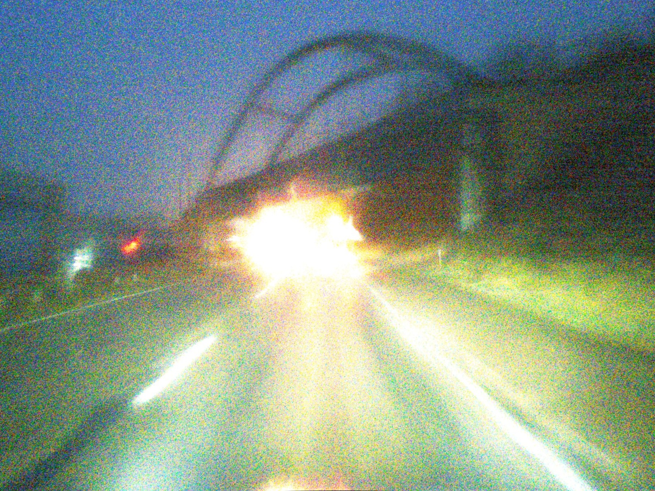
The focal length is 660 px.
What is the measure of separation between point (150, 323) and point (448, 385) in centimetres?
720

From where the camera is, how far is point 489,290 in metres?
18.1

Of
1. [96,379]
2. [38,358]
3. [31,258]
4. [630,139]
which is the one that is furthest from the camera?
[31,258]

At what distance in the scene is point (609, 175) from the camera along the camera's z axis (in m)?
18.0

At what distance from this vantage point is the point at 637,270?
11184mm

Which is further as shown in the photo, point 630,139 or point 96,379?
point 630,139

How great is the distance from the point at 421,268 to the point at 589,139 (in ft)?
32.9

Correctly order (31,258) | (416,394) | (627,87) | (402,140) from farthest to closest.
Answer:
1. (31,258)
2. (402,140)
3. (627,87)
4. (416,394)

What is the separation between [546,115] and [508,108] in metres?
2.00

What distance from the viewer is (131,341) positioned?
34.0 feet

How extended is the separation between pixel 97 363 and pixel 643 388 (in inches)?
249

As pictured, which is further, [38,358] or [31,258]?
[31,258]

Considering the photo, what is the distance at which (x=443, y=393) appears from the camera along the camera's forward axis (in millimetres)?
6880

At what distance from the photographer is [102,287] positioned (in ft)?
61.1

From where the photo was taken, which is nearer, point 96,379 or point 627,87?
point 96,379

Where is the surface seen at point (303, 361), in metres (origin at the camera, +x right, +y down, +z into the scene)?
(-0.31, 1.46, 8.75)

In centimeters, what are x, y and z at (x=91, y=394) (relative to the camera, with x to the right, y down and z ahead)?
(-241, 146, 681)

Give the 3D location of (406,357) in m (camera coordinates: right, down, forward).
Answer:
(1.09, 1.47, 9.06)

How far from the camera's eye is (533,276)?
1611cm

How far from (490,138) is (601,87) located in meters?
5.28

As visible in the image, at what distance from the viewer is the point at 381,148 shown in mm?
37625

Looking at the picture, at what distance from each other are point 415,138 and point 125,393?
28.8 m

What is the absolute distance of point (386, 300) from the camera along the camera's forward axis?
1784 cm
